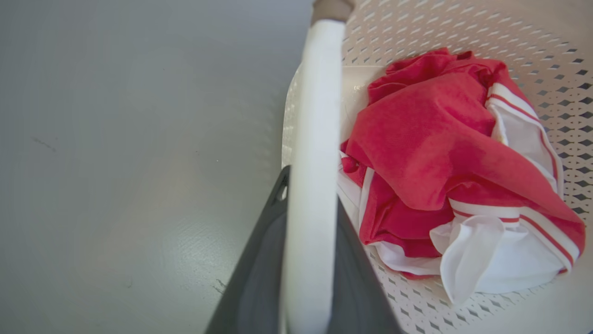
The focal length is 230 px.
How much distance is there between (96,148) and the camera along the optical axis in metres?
0.177

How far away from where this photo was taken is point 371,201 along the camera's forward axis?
0.199m

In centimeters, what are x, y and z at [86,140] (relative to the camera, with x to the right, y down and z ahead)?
(-16.7, -1.5, 17.5)

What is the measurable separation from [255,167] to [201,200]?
57 mm

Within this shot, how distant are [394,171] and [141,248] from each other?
0.221 meters

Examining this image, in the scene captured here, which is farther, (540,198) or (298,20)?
(298,20)

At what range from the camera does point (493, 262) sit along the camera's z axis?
6.34 inches

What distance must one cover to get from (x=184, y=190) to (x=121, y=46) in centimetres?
12.7

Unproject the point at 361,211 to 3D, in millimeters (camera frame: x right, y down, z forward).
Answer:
(60, 47, 205)

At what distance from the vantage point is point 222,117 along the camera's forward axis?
0.200 metres

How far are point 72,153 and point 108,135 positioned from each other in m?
0.032

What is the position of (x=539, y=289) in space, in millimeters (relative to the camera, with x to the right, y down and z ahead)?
(191, 102, 163)

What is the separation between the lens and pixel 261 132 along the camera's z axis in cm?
21.0

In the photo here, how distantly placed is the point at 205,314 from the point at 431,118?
0.258 meters

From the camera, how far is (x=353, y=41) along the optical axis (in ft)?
0.528

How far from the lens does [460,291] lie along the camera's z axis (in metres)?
0.158

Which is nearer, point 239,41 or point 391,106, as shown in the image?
point 391,106

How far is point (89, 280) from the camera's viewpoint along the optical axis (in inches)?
7.27

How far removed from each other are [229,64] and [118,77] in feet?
0.288

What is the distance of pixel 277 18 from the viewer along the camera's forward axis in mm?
203
